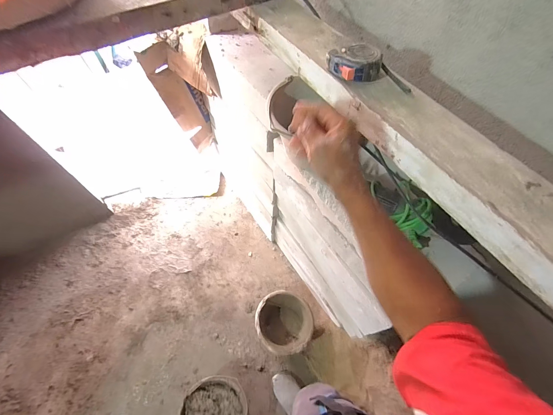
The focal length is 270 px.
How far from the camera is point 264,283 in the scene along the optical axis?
1392mm

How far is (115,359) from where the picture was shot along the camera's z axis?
121.3 cm

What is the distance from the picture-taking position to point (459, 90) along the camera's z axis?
0.522m

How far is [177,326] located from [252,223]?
64.2 cm

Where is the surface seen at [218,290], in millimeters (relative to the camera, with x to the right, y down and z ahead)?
(-294, 417, 1367)

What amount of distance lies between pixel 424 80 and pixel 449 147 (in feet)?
0.976

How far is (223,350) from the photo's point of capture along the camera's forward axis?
1237mm

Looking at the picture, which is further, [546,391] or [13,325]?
[13,325]

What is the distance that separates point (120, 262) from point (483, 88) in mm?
1607

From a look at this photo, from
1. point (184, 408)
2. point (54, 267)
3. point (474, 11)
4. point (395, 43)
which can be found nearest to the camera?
point (474, 11)

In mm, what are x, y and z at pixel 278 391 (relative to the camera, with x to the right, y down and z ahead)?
(9, 764, 1125)

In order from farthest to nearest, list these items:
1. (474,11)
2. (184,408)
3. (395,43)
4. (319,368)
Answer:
(319,368) → (184,408) → (395,43) → (474,11)

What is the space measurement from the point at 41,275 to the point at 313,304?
1.402 m

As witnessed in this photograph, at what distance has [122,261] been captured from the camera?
56.66 inches

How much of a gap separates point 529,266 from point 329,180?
0.239 meters

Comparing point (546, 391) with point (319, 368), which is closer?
point (546, 391)

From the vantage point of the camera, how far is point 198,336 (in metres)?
1.256

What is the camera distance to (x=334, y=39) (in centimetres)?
49.7

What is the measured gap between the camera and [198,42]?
36.75 inches

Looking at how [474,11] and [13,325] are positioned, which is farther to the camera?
[13,325]

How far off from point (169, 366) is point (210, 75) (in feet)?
3.980

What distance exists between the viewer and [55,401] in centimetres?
113.6

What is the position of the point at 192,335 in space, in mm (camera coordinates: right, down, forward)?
(-388, 595, 1259)
